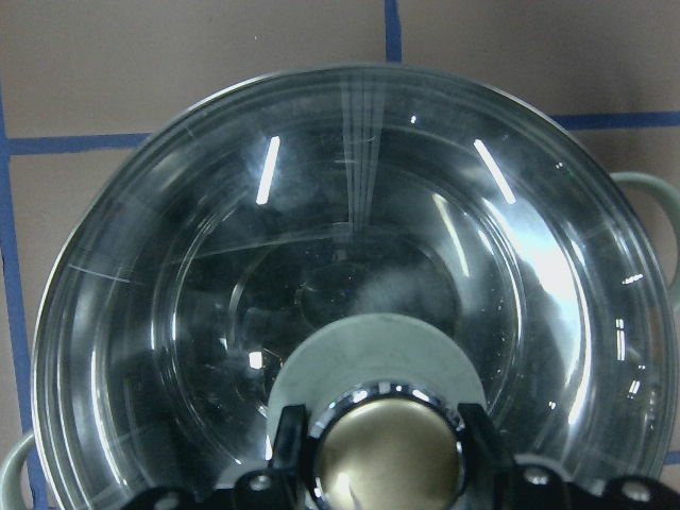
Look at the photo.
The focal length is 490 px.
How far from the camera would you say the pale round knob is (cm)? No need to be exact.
13 cm
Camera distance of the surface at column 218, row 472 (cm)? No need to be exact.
23 cm
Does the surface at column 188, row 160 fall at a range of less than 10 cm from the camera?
no
